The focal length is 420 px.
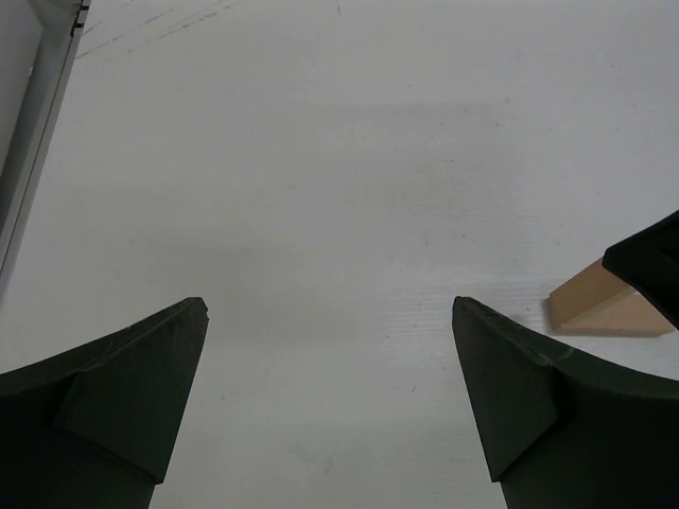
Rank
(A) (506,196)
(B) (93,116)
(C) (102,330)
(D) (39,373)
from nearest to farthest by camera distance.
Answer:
(D) (39,373) < (C) (102,330) < (A) (506,196) < (B) (93,116)

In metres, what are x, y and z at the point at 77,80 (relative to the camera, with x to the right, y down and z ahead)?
(-0.285, -0.194, 0.442)

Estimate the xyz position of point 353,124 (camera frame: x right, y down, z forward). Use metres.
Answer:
(0.011, -0.136, 0.414)

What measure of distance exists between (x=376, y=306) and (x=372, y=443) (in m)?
0.105

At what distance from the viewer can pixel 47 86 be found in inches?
18.36

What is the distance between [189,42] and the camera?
1.500ft

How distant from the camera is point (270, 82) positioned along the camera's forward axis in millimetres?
435

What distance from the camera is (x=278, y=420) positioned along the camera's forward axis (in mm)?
317

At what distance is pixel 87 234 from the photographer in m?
0.376

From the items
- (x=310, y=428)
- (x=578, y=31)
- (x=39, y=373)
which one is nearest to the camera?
(x=39, y=373)

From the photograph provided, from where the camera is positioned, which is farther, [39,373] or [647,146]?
[647,146]

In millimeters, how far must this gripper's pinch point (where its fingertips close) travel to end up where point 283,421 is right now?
202

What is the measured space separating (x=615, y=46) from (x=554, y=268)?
0.278 meters

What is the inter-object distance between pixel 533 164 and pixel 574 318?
6.28 inches

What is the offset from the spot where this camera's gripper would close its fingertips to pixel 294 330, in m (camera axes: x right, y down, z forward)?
(-0.034, 0.041, 0.192)

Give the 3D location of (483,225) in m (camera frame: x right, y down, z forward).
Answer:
(0.126, -0.032, 0.371)

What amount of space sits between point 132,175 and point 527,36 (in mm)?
442

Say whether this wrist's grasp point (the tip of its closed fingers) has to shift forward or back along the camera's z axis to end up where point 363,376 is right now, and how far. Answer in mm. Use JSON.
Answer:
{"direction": "forward", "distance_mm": 177}

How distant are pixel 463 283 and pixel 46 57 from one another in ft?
1.915

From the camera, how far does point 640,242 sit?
0.715 feet

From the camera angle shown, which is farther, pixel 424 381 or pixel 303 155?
pixel 303 155

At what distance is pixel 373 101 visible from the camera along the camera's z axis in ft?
1.390

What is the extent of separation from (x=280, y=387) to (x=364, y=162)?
21.8 cm

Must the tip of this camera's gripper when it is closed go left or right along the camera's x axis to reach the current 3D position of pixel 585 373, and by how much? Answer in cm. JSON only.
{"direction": "right", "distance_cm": 5.1}

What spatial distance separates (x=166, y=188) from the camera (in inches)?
15.43

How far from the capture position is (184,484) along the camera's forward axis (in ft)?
0.993

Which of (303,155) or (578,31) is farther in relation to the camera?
(578,31)
